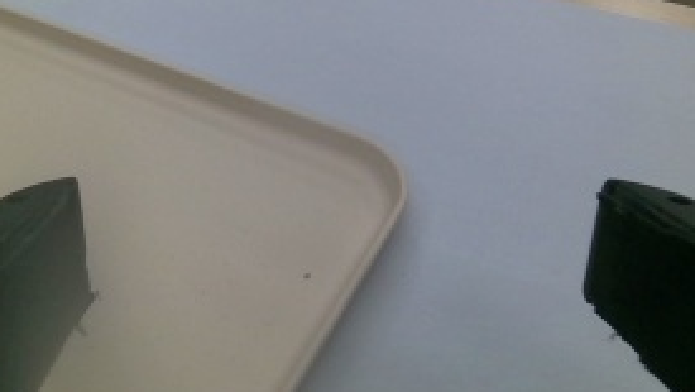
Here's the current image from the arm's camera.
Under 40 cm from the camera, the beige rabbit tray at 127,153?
yes

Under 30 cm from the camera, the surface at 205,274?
yes

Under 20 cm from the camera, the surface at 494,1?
no

